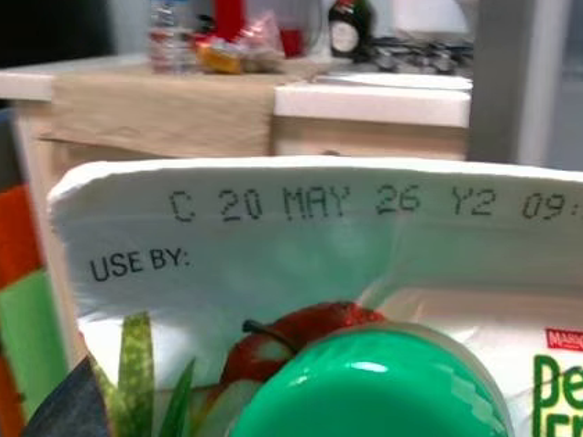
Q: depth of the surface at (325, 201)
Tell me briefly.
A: About 6.3 cm.
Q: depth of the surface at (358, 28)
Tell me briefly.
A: About 106.4 cm.
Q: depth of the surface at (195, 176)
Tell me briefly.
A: About 6.1 cm.
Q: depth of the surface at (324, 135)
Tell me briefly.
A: About 71.7 cm.
